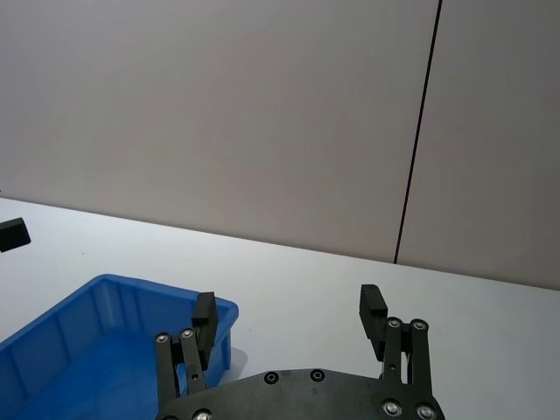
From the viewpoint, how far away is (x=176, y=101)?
0.58 metres

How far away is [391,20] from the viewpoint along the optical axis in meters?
0.45

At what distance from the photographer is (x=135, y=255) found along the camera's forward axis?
57.4 centimetres

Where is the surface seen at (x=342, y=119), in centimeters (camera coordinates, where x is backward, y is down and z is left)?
(-51.2, -13.5, -9.5)

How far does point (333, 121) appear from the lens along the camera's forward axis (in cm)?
51.6

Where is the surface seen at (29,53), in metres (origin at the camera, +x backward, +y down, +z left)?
(-0.619, -0.284, 0.452)

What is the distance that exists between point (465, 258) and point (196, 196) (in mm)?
468

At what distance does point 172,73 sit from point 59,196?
397mm

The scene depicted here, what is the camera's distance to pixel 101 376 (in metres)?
0.35

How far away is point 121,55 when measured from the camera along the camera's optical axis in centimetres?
57.1

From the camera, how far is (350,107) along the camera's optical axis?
501mm

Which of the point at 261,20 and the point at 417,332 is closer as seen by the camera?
the point at 417,332

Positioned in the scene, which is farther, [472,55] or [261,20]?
[261,20]

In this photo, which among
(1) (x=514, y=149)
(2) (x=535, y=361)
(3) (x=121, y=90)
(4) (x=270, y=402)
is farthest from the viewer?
(3) (x=121, y=90)

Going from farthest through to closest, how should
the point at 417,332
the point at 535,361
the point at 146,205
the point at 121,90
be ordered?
1. the point at 146,205
2. the point at 121,90
3. the point at 535,361
4. the point at 417,332

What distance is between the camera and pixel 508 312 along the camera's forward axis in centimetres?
46.2

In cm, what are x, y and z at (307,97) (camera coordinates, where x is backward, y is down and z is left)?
(-51.5, -16.9, -4.3)

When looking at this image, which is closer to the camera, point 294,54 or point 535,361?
point 535,361

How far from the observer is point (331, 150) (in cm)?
53.3

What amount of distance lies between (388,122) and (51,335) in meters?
0.48

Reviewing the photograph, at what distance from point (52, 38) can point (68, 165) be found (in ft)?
0.77

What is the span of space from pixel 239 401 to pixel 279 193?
19.66 inches

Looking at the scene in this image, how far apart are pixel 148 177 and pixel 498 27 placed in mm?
587
